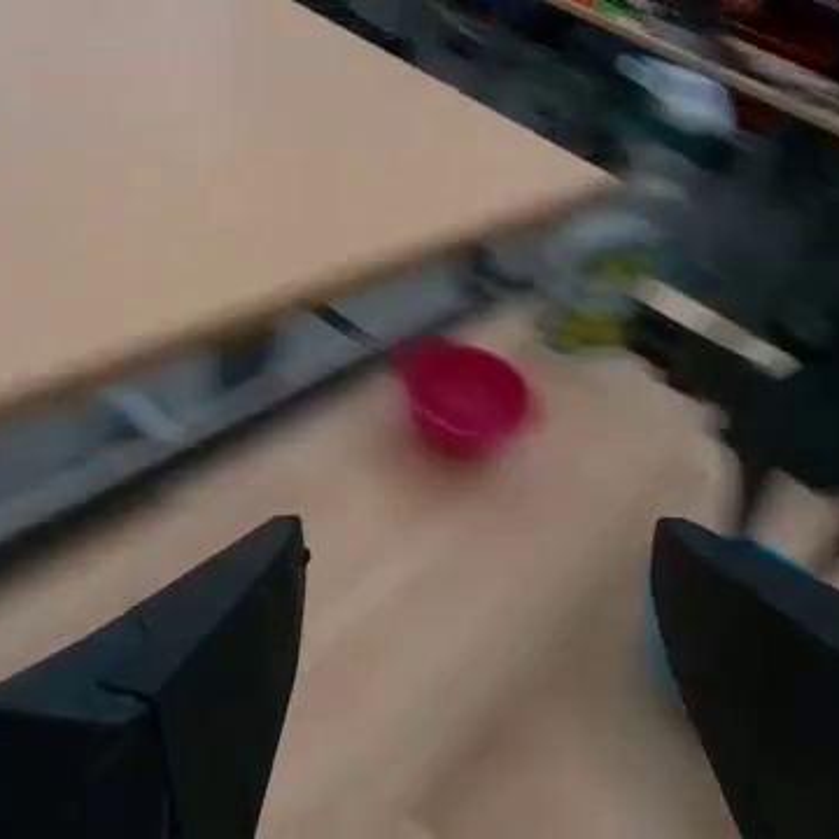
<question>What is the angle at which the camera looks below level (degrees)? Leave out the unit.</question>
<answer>40</answer>
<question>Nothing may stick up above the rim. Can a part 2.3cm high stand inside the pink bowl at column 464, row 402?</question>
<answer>yes</answer>
